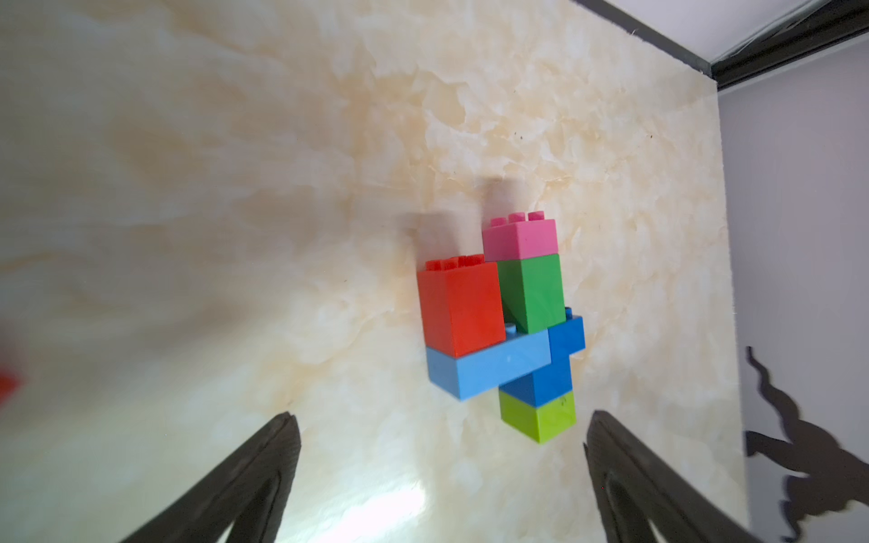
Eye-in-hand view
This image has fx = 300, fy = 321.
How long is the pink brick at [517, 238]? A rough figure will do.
Approximately 4 centimeters.

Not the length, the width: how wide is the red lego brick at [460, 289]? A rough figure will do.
Approximately 4 centimeters.

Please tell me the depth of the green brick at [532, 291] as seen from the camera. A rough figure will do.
Approximately 18 centimeters.

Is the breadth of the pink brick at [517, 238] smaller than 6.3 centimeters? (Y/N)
Y.

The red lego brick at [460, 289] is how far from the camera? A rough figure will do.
Approximately 15 centimeters.

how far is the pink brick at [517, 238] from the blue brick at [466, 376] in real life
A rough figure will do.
Approximately 8 centimeters.

